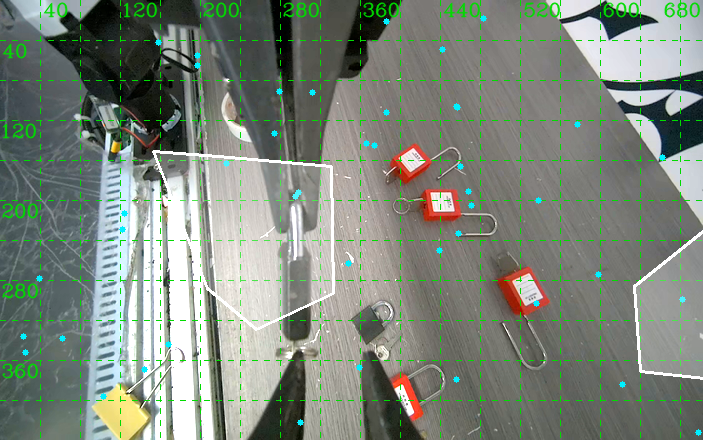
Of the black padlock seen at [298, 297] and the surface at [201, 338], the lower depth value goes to the black padlock seen at [298, 297].
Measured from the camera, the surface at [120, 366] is 27.7 centimeters away.
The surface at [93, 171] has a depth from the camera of 35.4 centimeters.
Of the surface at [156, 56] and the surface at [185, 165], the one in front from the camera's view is the surface at [156, 56].
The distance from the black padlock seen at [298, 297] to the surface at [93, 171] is 43.8 centimeters.
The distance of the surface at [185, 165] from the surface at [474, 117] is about 46.7 centimeters.
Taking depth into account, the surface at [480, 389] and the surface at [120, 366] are 41.4 centimeters apart.
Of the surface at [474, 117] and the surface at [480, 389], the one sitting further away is the surface at [474, 117].
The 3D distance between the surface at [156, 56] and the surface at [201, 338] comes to 32.0 centimeters.
